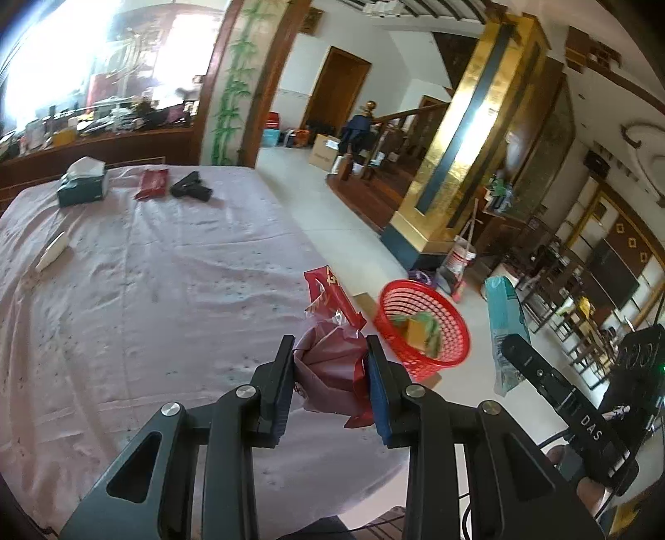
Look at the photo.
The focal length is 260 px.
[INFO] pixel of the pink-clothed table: (146, 291)
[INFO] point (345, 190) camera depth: 2.978 m.
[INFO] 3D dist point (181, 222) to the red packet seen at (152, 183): 0.200 m.
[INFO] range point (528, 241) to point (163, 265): 3.565 m.
